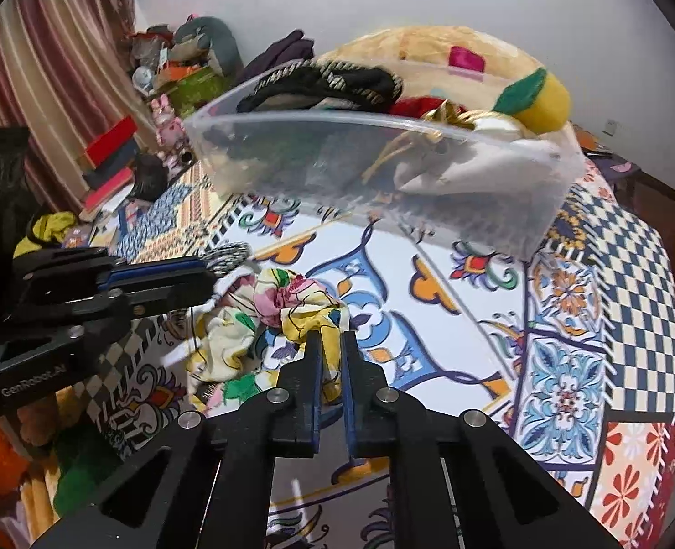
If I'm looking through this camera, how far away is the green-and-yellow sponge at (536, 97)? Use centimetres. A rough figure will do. 10 cm
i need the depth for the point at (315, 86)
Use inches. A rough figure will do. 6 in
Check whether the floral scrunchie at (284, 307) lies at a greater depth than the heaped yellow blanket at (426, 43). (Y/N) N
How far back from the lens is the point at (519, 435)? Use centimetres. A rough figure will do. 9 cm
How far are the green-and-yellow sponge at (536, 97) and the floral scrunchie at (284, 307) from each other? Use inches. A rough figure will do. 7 in
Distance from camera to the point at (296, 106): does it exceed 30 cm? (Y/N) N
